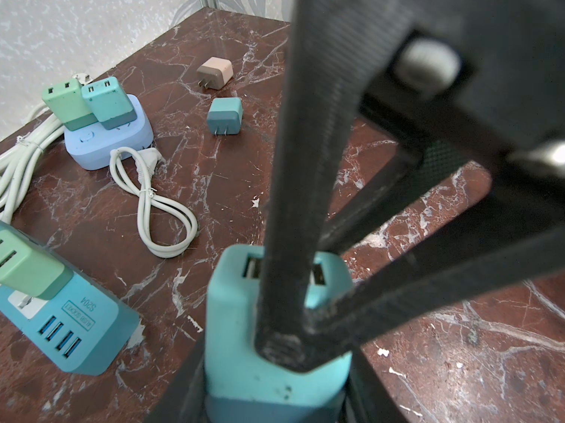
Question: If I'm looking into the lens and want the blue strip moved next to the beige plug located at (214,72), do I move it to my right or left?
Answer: Left.

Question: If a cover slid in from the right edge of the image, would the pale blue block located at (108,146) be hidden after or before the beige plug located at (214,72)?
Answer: After.

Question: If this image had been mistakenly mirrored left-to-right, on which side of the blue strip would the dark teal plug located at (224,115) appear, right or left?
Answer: Left.

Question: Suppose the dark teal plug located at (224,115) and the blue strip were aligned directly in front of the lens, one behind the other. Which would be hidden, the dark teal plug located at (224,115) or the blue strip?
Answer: The dark teal plug.

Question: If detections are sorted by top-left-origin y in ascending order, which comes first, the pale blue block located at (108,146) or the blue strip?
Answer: The pale blue block.

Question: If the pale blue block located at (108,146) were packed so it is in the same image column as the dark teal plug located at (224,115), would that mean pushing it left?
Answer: No.

